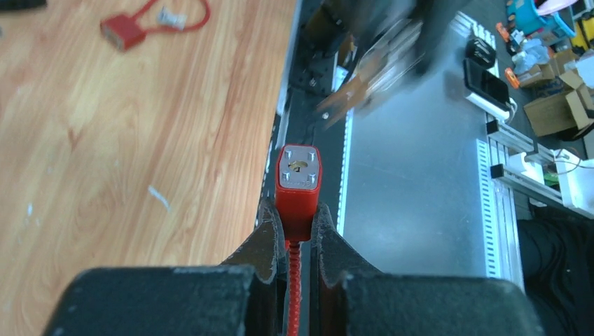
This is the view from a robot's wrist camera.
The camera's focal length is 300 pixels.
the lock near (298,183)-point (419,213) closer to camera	The lock near (298,183).
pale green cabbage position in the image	Pale green cabbage not found.
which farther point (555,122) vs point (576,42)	Point (576,42).
